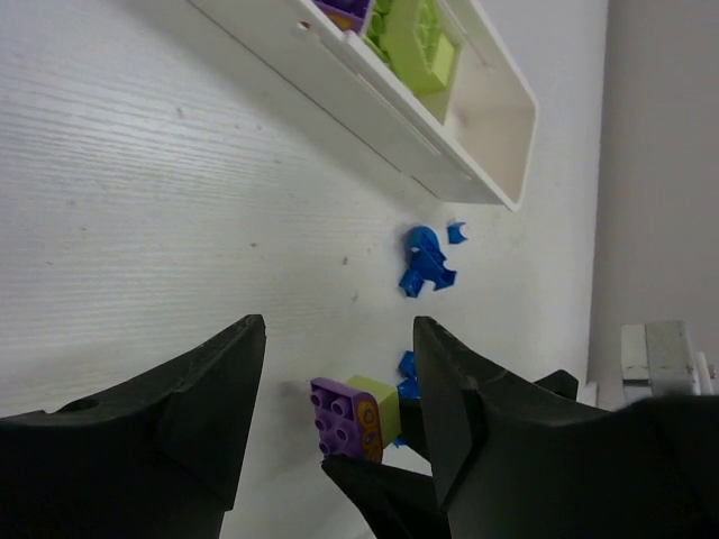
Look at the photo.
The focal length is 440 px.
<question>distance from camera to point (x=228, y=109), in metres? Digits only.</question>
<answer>0.219</answer>
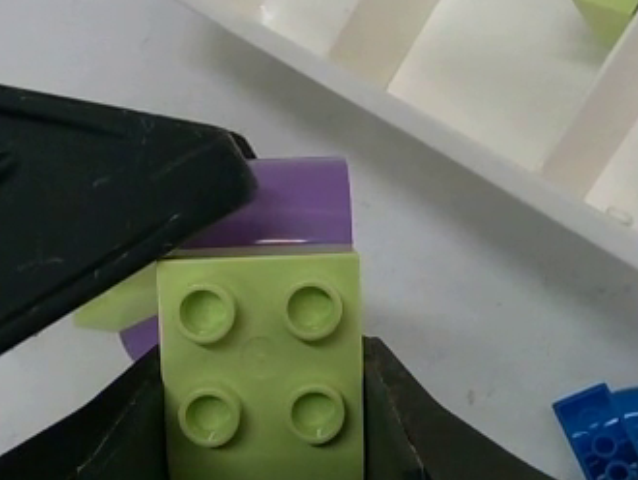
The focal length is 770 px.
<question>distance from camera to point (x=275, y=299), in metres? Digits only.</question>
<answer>0.125</answer>
